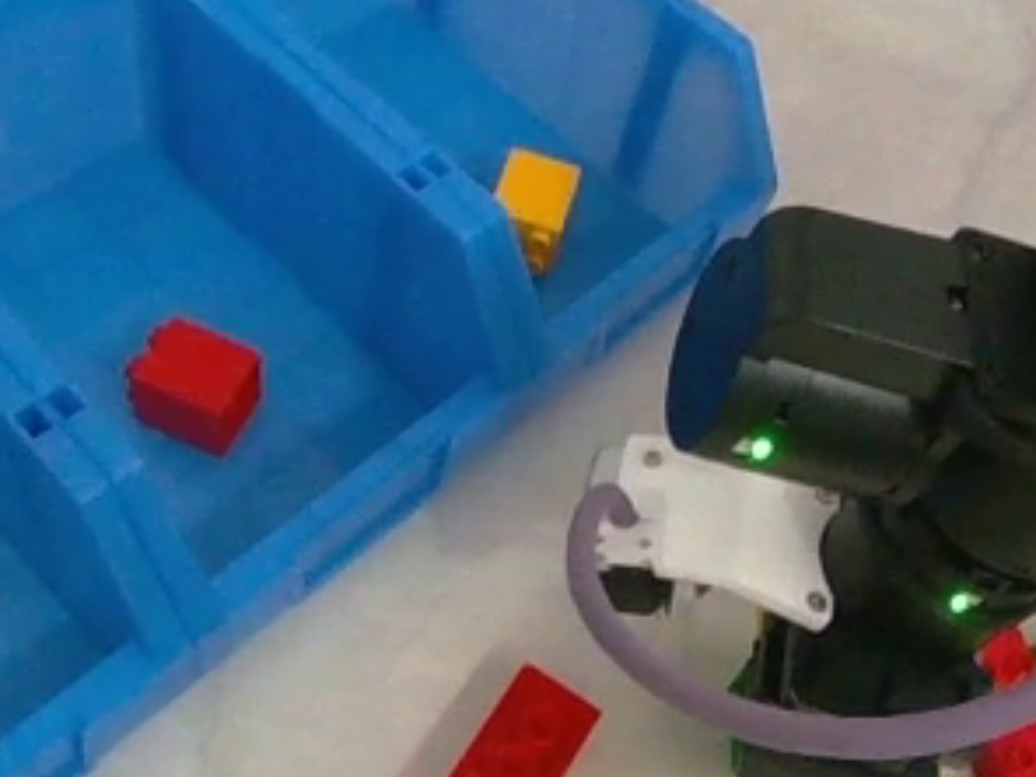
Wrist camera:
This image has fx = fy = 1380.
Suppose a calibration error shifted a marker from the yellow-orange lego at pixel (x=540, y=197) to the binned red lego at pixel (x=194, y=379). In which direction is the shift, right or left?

left

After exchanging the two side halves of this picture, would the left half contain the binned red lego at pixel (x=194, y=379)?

no

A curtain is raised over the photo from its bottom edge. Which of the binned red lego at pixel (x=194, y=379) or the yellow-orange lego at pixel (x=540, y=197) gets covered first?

the binned red lego

